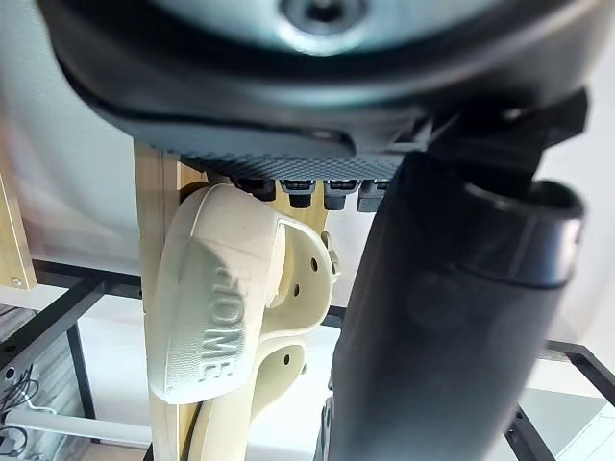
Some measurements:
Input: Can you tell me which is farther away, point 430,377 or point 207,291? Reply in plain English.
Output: Of point 430,377 and point 207,291, the more distant from the viewpoint is point 207,291.
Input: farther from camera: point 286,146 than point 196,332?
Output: No
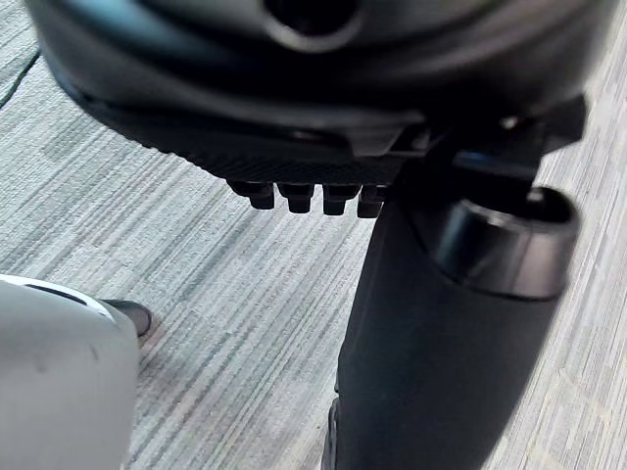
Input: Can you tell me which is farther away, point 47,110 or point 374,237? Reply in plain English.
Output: Of point 47,110 and point 374,237, the more distant from the viewpoint is point 47,110.
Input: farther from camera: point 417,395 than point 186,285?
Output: No
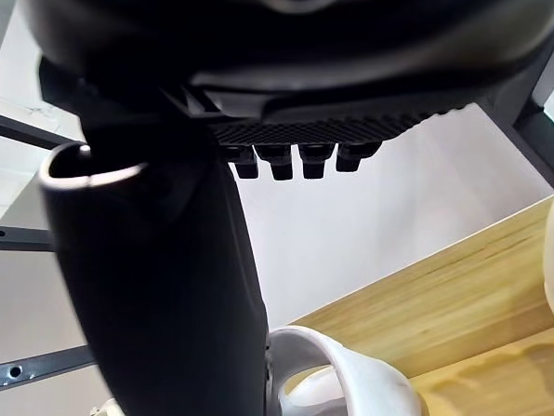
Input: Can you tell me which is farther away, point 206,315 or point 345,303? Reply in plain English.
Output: Of point 206,315 and point 345,303, the more distant from the viewpoint is point 345,303.
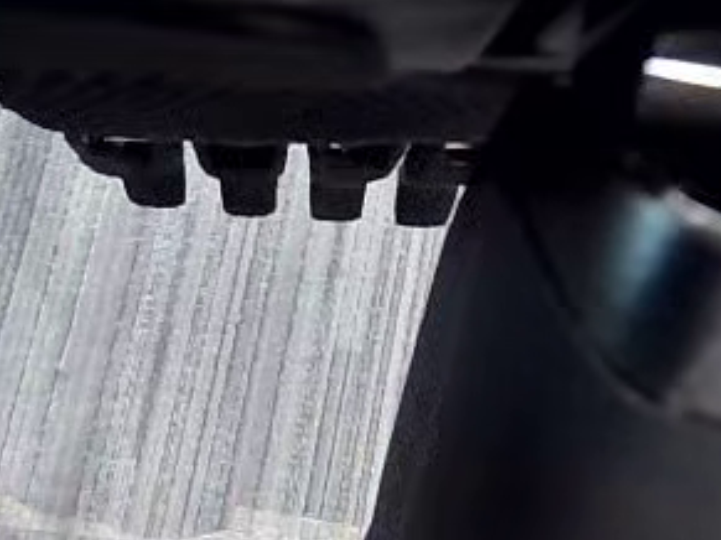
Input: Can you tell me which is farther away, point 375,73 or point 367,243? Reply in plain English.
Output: Of point 375,73 and point 367,243, the more distant from the viewpoint is point 367,243.
